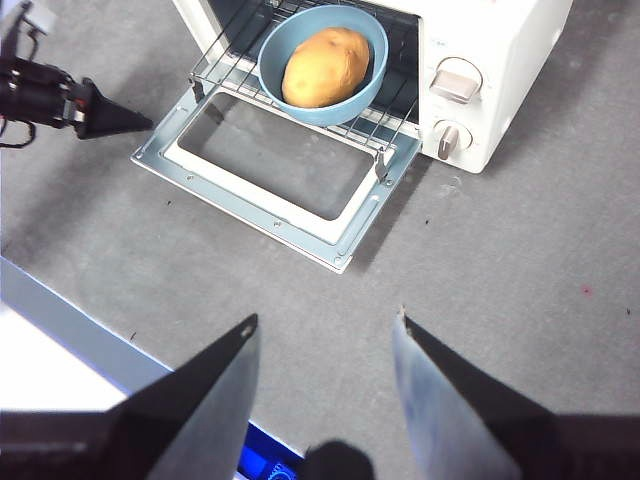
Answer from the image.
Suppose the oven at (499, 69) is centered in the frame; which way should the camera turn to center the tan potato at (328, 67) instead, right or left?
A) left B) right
A
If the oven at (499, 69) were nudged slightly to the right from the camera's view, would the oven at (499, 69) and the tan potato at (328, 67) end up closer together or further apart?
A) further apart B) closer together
A
